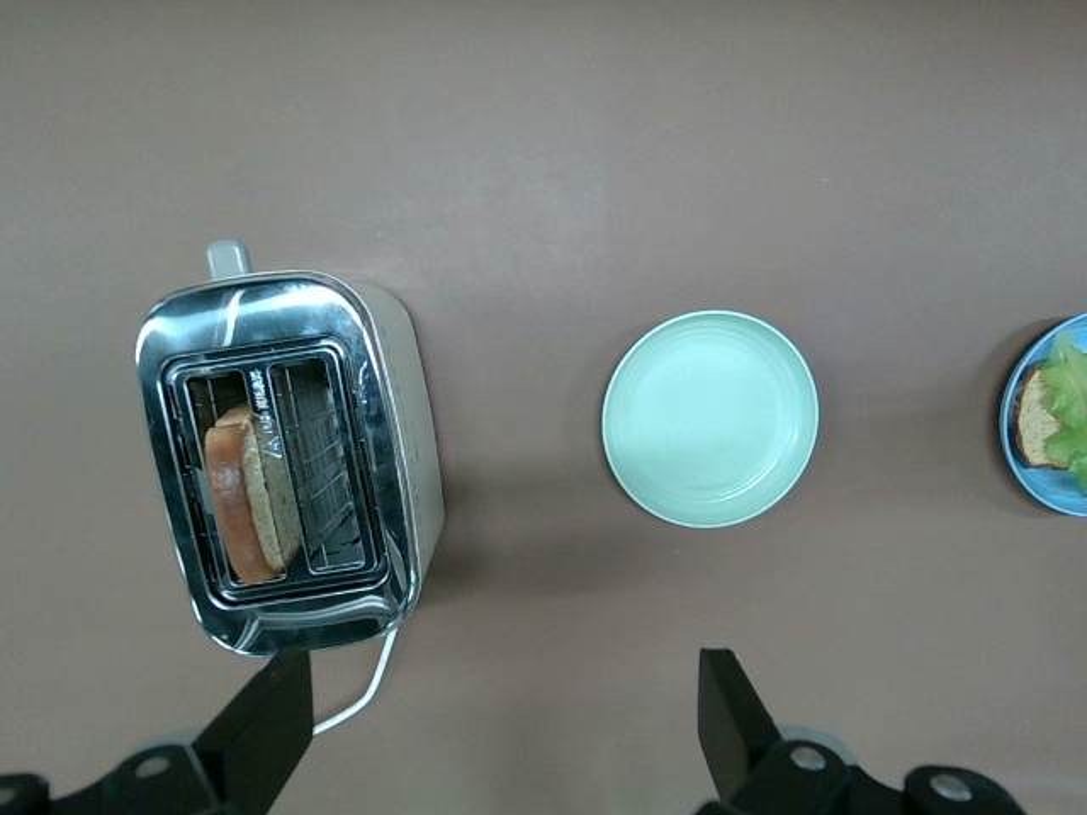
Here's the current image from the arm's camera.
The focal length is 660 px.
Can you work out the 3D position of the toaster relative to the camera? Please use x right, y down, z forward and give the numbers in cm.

(-14.7, -4.1, 40.6)

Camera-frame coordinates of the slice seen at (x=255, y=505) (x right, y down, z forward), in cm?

(-17.1, 5.3, 38.2)

